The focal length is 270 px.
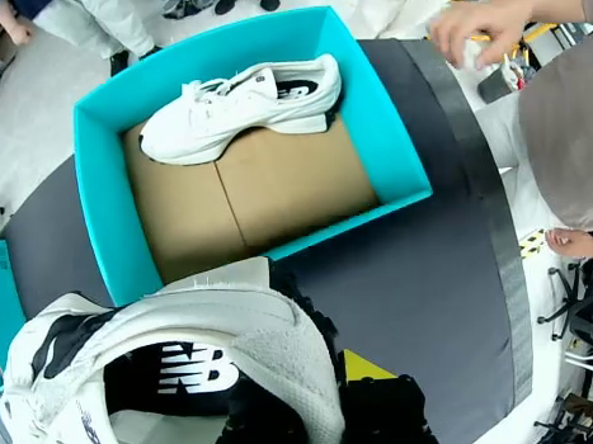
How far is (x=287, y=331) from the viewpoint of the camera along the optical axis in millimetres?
79

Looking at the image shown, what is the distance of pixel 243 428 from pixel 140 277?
0.307 meters

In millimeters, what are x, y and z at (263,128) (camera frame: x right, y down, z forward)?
(-53, -144, 392)

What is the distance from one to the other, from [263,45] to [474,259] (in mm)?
511

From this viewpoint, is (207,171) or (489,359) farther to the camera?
(489,359)

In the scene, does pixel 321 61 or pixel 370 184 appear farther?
pixel 370 184

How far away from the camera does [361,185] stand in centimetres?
39.9

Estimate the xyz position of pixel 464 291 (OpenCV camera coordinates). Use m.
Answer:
(0.308, 0.122, 0.411)

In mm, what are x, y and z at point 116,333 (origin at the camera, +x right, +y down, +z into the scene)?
(-72, 40, 80)

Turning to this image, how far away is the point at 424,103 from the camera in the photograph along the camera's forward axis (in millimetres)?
433

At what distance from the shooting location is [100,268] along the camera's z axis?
0.229m

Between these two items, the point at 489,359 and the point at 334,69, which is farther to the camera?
the point at 489,359

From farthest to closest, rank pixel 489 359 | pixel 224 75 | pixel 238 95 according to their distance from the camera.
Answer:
1. pixel 489 359
2. pixel 224 75
3. pixel 238 95

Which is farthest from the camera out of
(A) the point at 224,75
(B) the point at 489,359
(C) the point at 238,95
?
(B) the point at 489,359

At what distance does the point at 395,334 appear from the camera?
0.393m

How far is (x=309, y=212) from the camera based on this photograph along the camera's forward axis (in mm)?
389

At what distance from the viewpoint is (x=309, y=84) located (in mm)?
355

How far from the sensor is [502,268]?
1.393 feet

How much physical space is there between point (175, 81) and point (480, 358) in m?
0.746

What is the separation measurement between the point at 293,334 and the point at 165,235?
1.149 ft

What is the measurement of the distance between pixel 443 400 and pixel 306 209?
1.536 ft

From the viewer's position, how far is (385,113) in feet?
0.939

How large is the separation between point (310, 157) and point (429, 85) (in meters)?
0.304
